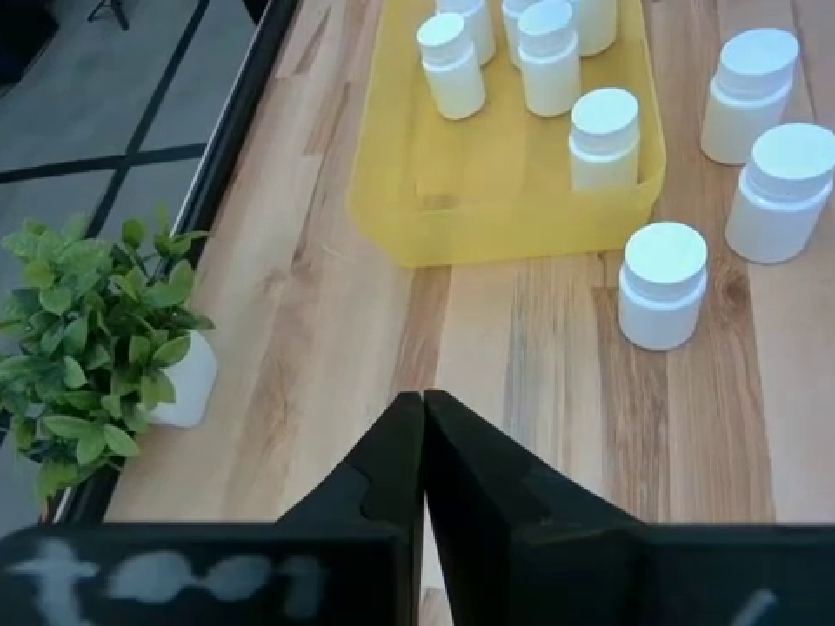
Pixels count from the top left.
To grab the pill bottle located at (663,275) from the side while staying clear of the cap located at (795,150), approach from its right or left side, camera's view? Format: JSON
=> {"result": "left"}
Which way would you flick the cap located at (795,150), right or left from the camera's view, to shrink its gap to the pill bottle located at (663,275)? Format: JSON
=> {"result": "left"}
